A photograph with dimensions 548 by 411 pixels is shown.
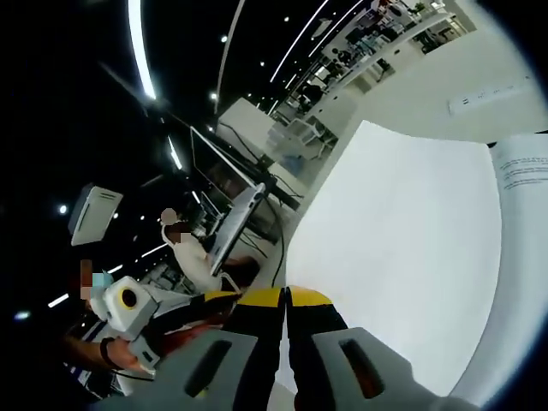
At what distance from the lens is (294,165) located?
12.749ft

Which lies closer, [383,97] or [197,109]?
[383,97]

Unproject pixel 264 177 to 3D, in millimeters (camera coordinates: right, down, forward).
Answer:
(-46, -89, 500)

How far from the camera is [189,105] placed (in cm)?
304.7

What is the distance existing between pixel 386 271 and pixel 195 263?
157.6 centimetres

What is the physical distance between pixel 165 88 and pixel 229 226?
324.0 cm

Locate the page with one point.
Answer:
(403,222)

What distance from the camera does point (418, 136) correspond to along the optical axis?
23.8cm

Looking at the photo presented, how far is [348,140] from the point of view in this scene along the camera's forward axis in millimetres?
540

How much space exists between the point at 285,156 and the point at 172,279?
487.5 cm

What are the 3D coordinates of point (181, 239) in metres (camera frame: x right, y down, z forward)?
(-0.918, 0.275, 1.475)

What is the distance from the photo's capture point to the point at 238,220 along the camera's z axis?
0.432 meters

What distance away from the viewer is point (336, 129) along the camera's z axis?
245.5 cm

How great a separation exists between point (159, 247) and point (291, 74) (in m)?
6.499

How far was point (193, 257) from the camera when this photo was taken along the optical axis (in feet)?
4.695

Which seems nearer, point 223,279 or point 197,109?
point 223,279

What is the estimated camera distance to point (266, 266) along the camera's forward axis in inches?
17.79

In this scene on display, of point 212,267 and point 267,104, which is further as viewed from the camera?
point 267,104
